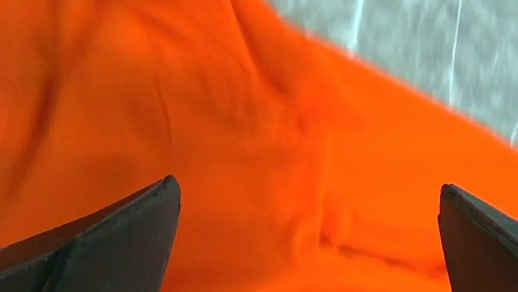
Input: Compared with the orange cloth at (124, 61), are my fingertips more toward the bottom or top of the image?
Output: Bottom.
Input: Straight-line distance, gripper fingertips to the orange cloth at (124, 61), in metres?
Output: Approximately 0.108m.
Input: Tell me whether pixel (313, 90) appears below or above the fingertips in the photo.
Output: Above.
